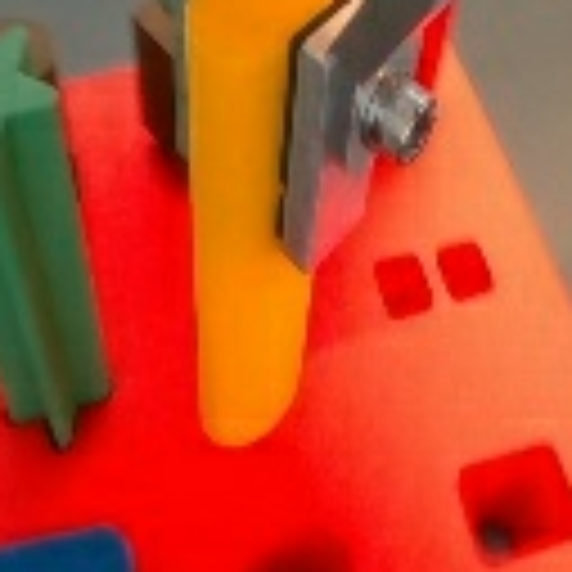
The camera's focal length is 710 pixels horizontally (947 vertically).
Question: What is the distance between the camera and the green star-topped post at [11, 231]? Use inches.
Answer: 6.4 inches

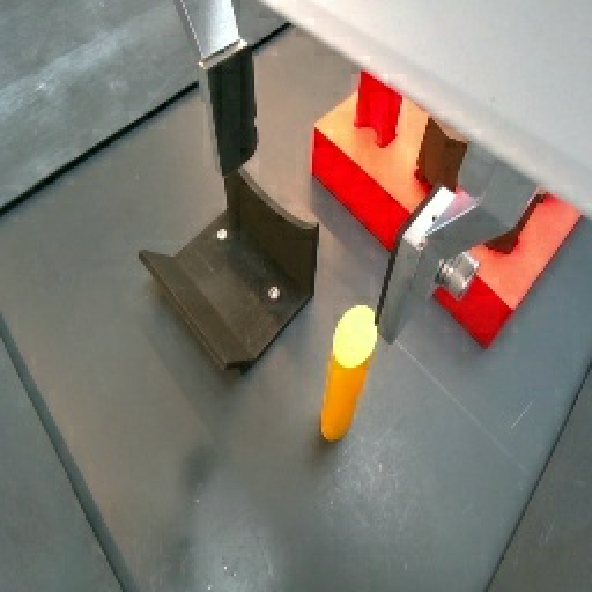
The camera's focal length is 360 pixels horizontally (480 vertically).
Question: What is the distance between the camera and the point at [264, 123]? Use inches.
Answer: 17.9 inches

